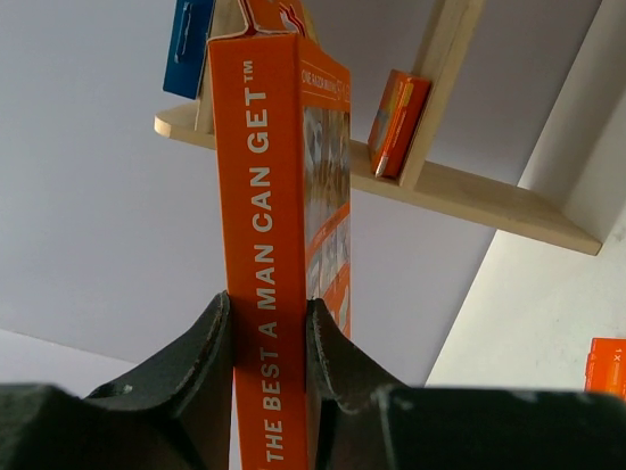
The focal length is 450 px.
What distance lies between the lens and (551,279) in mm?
528

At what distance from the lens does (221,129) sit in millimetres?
121

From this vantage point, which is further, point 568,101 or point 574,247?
point 568,101

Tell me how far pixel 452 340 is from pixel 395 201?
25.3cm

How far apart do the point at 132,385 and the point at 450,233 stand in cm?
70.3

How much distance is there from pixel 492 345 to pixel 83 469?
65.2cm

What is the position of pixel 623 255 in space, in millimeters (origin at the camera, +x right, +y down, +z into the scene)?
(290, 19, 428)

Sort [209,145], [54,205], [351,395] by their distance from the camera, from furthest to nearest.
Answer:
[54,205] > [209,145] > [351,395]

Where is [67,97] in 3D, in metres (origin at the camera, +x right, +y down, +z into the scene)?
(-0.378, -0.212, 0.675)

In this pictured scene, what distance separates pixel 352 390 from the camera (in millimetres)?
73

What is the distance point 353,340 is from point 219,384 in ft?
2.404

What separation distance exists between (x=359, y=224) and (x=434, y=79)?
1.073 ft

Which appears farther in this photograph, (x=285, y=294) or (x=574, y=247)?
(x=574, y=247)

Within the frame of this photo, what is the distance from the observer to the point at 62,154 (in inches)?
27.72

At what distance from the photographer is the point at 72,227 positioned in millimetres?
743

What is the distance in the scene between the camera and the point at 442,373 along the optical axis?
29.71 inches

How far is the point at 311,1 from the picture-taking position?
614 mm

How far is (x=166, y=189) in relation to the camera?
0.718 metres

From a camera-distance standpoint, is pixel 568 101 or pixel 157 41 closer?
pixel 568 101

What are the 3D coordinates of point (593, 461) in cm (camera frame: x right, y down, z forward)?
(1.9, 1.6, 3.1)

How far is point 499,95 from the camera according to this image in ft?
2.122

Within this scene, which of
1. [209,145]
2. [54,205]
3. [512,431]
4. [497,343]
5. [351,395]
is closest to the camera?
[512,431]

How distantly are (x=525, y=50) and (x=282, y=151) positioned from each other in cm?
62.9
